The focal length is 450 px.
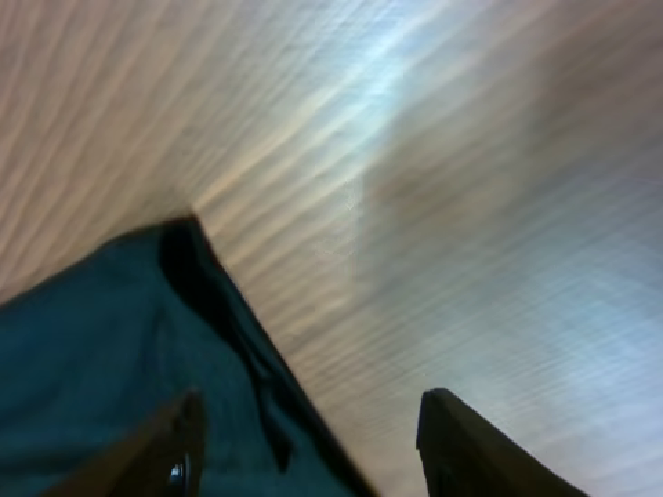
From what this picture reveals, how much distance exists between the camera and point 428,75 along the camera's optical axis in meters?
0.14

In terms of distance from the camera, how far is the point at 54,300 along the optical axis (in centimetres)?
23.4

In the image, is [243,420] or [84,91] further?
[243,420]

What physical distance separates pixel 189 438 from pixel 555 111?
0.14 metres

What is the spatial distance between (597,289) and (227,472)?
7.93 inches

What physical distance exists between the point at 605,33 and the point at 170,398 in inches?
9.53

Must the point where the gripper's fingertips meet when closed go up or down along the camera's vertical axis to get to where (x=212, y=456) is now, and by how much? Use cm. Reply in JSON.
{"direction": "down", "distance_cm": 7.8}

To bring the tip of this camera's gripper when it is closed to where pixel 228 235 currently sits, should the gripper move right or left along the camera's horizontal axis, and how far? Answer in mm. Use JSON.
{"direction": "left", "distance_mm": 39}

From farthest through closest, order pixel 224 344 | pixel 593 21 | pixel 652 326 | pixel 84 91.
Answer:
pixel 224 344
pixel 84 91
pixel 652 326
pixel 593 21

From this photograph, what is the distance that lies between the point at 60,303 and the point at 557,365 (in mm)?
239

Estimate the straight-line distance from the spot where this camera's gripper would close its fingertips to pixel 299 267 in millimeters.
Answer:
95

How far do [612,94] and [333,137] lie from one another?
3.38 inches

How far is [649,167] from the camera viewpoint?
0.454 ft

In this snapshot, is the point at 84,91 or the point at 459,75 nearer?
the point at 459,75

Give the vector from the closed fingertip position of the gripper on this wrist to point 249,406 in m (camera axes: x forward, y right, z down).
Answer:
(0.128, -0.037, 0.045)

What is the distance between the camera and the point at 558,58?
133mm

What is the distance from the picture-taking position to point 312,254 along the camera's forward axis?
181 millimetres

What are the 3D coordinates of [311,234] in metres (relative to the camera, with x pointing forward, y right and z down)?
(0.178, -0.008, -0.006)

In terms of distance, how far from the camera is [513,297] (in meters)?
0.17

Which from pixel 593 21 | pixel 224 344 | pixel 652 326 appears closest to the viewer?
pixel 593 21

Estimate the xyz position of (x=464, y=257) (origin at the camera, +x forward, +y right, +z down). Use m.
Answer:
(0.165, 0.048, 0.003)

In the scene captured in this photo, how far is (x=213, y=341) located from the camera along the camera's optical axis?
213 millimetres

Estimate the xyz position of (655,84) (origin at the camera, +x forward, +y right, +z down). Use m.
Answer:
(0.130, 0.092, -0.046)

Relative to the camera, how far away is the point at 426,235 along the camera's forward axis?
166 millimetres

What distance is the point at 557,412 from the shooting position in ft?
0.59

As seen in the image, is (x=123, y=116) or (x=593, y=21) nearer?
(x=593, y=21)

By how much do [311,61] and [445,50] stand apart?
0.144 ft
